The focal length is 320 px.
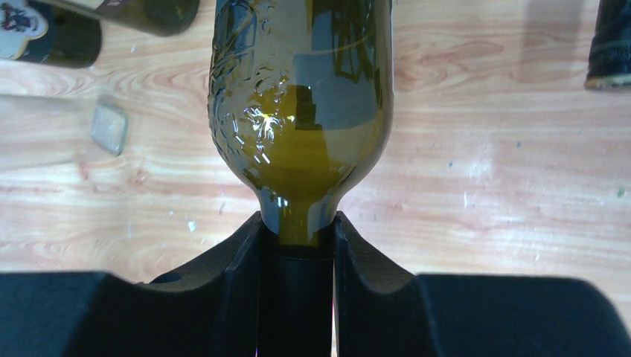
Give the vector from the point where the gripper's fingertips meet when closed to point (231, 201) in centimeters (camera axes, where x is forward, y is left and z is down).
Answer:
(16.6, 7.4, 0.5)

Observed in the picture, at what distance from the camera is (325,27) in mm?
101

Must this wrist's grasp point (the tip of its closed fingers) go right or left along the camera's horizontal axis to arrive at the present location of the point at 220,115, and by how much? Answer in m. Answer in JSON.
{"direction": "left", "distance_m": 0.027}

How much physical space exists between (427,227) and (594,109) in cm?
13.2

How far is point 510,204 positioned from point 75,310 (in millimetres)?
259

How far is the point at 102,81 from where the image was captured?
0.349 m

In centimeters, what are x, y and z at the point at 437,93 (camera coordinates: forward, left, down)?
(23.5, -9.2, -6.1)

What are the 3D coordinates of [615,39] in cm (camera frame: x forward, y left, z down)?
(12.9, -12.2, -5.5)

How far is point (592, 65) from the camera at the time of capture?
13.4cm

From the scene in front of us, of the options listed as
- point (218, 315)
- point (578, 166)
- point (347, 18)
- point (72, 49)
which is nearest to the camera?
point (218, 315)

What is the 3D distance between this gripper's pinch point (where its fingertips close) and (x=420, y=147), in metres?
0.137

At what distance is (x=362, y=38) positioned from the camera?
10.4 centimetres

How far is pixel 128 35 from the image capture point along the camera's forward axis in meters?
0.327

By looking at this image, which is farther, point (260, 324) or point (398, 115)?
point (398, 115)

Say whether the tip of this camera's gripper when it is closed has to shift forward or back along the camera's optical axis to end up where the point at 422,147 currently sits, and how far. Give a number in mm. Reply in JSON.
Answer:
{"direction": "forward", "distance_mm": 96}

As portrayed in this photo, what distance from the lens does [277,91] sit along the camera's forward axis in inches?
4.07

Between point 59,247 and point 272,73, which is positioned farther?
point 59,247

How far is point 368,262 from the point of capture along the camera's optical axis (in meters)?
0.086

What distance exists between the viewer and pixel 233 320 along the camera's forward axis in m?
0.075

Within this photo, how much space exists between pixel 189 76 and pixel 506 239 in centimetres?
30.8

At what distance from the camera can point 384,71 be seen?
111 millimetres

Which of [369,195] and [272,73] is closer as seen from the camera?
[272,73]

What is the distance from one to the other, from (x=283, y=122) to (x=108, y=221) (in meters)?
0.371

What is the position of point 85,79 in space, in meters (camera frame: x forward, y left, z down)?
(0.358, 0.256, -0.109)

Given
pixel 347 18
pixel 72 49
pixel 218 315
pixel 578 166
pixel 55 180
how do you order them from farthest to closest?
pixel 55 180 → pixel 72 49 → pixel 578 166 → pixel 347 18 → pixel 218 315

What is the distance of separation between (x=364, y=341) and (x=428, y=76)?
217 mm
